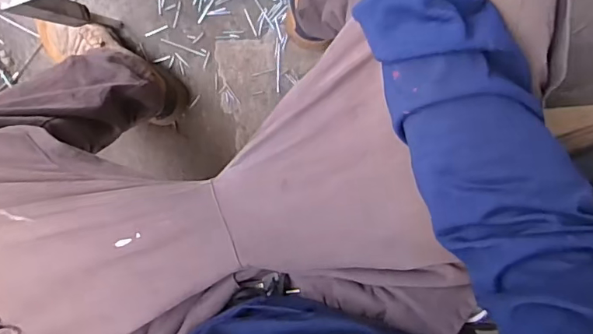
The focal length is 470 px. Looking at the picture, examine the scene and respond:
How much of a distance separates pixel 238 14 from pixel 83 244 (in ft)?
1.752

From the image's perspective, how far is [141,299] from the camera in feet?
1.332

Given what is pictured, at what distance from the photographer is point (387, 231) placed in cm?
41.4

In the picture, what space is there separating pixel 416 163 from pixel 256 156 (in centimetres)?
13.7

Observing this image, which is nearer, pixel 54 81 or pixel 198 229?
pixel 198 229

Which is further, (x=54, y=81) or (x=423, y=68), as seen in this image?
(x=54, y=81)

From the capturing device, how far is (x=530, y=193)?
31.5cm

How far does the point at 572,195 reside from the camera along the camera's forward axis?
1.044ft

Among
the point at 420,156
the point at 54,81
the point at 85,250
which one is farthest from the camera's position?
the point at 54,81

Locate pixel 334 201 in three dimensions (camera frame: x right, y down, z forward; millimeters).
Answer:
(29, 28, 407)

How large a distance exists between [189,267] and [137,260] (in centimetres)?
4.6

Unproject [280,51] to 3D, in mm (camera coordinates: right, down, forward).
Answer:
(-33, -203, 819)

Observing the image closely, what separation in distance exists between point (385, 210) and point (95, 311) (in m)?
0.265

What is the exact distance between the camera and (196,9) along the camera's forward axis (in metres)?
0.797

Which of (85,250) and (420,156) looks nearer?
(420,156)

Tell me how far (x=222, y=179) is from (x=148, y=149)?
46.3 cm

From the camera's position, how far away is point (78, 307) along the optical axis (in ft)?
1.342

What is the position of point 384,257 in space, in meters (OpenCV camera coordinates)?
(0.071, 0.075, 0.419)

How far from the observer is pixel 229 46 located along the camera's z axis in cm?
81.3

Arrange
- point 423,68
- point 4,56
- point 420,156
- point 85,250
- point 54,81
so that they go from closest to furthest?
point 423,68, point 420,156, point 85,250, point 54,81, point 4,56

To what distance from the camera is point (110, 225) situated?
1.315 ft

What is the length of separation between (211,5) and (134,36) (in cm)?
14.8

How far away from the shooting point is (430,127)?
34.5 cm
